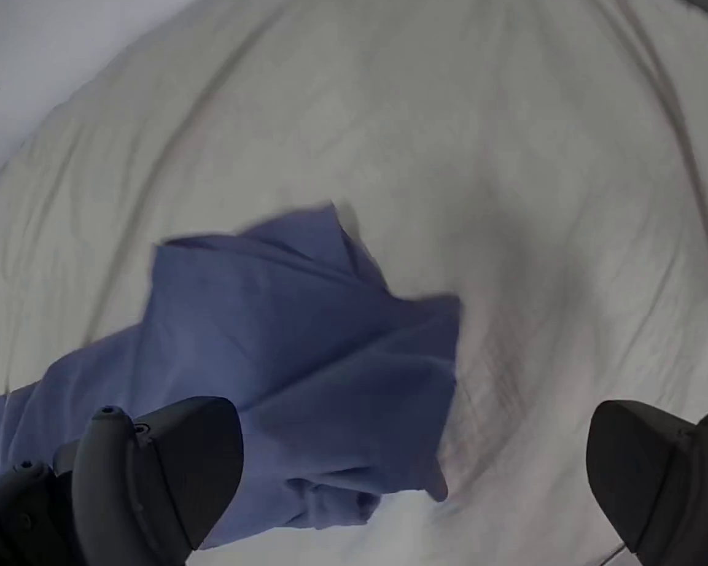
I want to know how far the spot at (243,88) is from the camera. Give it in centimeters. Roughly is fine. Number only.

32

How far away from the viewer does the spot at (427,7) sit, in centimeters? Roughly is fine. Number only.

26

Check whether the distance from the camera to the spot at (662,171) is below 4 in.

No.

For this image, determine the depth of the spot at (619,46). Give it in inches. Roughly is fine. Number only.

7

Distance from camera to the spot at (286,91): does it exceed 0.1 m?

Yes.

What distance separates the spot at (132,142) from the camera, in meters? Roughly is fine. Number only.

0.37

